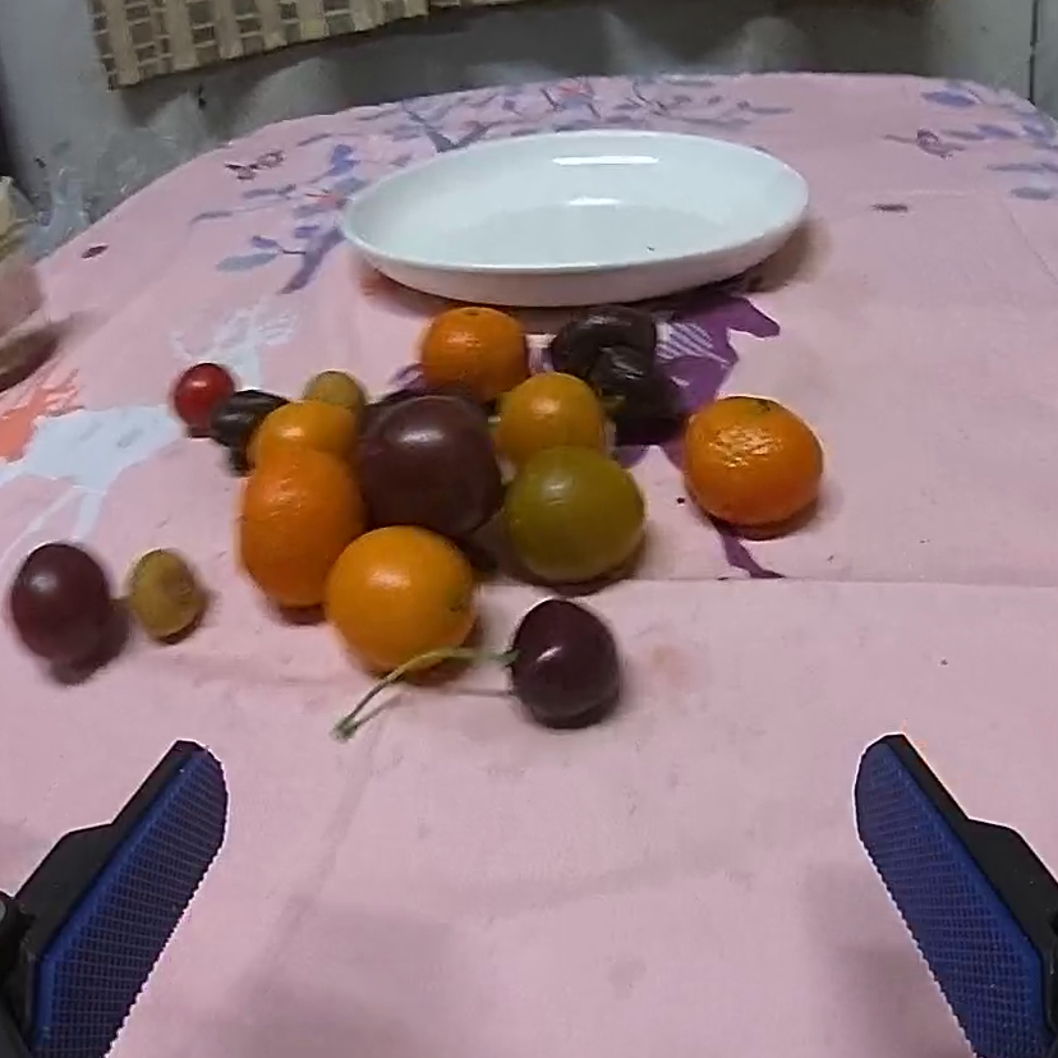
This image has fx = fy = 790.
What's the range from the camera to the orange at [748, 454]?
about 22.2 cm

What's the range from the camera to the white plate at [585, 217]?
about 44.2 cm

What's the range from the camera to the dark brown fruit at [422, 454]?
about 20.6 cm

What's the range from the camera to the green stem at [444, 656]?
about 18.9 cm

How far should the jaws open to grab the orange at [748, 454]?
about 4.1 cm

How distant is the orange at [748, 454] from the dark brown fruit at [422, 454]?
about 9.2 cm

